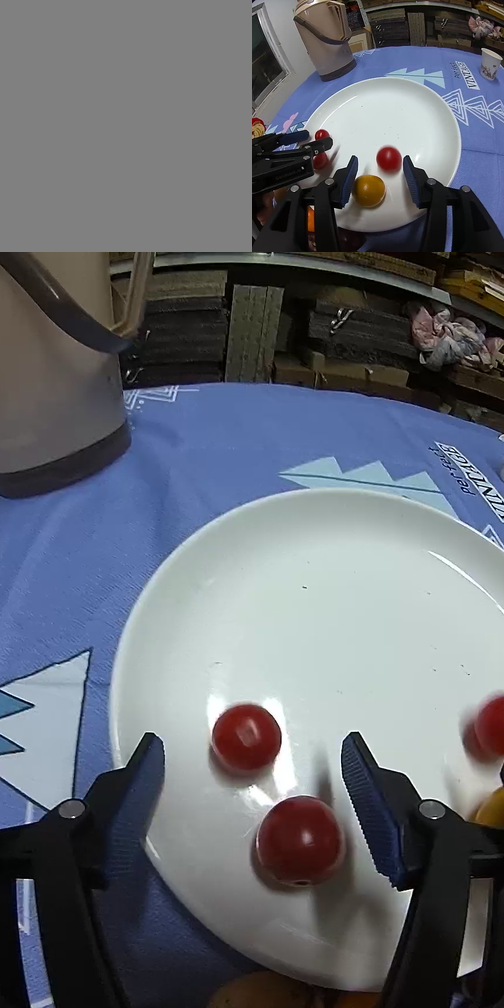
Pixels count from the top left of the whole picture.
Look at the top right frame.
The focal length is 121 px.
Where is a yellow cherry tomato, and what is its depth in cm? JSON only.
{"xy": [368, 193], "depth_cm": 10.6}
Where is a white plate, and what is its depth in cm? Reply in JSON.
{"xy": [382, 98], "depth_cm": 23.3}
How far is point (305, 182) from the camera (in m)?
0.14
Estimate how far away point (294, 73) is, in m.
1.01
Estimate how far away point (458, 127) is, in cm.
13.0
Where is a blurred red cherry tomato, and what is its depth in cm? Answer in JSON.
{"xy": [389, 158], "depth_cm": 12.9}
